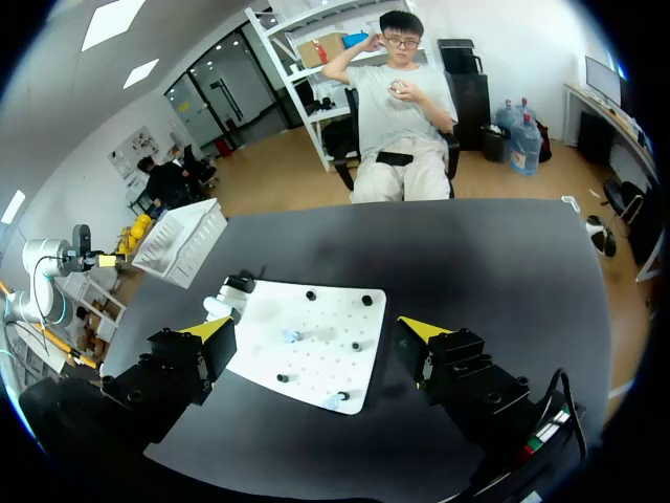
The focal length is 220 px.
What margin of depth does pixel column 137, row 198 have over pixel column 303, row 265 (inches)? Use a full sentence. The depth of pixel column 137, row 198 exceeds that of pixel column 303, row 265 by 91.4 in.
How much farther away does pixel column 214, row 223 sit than pixel column 320, row 293 (inches)? Use a full sentence. How much farther pixel column 214, row 223 is than pixel column 320, row 293 from the camera: 8.5 in.
How far is pixel column 320, row 293 away from pixel column 214, row 223 (inches)? Reply in plain English. Straight-line distance, pixel column 320, row 293 to pixel column 214, row 223: 14.7 in.
Please tell me the depth of pixel column 243, row 168 as seen from the camera. Measure in inches. Use a full sentence. In camera coordinates, pixel column 243, row 168 has a depth of 123.8 in.
